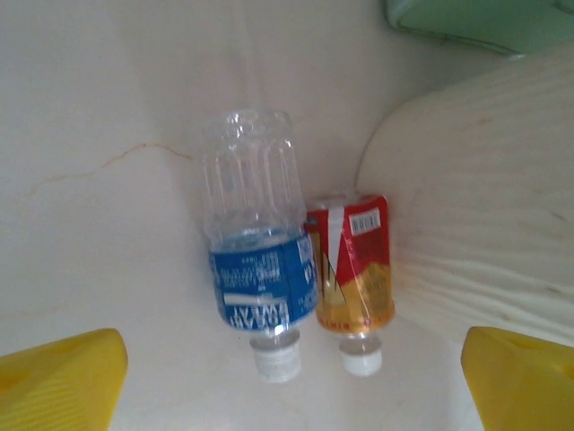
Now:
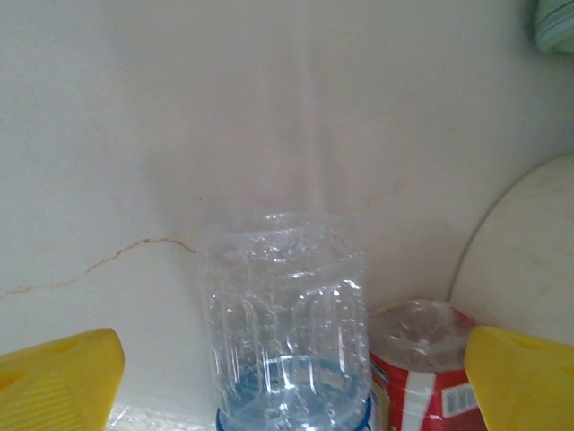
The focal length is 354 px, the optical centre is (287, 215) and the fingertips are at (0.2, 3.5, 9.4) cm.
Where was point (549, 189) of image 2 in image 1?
[404, 112]
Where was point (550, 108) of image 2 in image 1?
[401, 64]
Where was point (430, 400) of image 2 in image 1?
[342, 226]
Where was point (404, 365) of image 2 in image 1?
[325, 207]
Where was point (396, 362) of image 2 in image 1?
[321, 208]
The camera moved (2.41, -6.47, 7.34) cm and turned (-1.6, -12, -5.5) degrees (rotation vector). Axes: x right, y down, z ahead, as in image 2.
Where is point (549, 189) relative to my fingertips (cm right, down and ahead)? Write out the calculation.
Match in image 1: (404, 112)
Lens distortion: small
Corrected for the turn = (404, 112) rotated by (1.6, 12, 5.5) degrees = (507, 107)
Disparity in y = 107 - 189 = -82 px
Pixels from centre = 107 - 215 = -108 px
Depth = (focal length * move down - pixels from centre * move ahead) / disparity = (354 * (-6.47) - (-108) * 7.34) / (-82) = (-2290.38 - (-792.72)) / (-82) = -1497.66 / (-82) = 18.3 cm
Right of the camera: about 13.7 cm
Down from the camera: about -1.3 cm
From the fingertips = (right, down, depth) - fingertips = (13.7, -1.3, 18.3) - (0.2, 3.5, 9.4) = (13.5, -4.8, 8.9) cm
If I closed now, would that point be between the fingertips? no
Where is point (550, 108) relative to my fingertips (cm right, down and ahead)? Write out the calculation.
Match in image 1: (401, 64)
Lens distortion: small
Corrected for the turn = (401, 64) rotated by (1.6, 12, 5.5) degrees = (509, 53)
Disparity in y = 53 - 108 = -55 px
Pixels from centre = 53 - 215 = -162 px
Depth = (focal length * move down - pixels from centre * move ahead) / disparity = (354 * (-6.47) - (-162) * 7.34) / (-55) = (-2290.38 - (-1189.08)) / (-55) = -1101.3 / (-55) = 20.0 cm
Right of the camera: about 15.1 cm
Down from the camera: about -6.1 cm
From the fingertips = (right, down, depth) - fingertips = (15.1, -6.1, 20.0) - (0.2, 3.5, 9.4) = (14.9, -9.6, 10.6) cm
If I closed now, would that point be between the fingertips? no
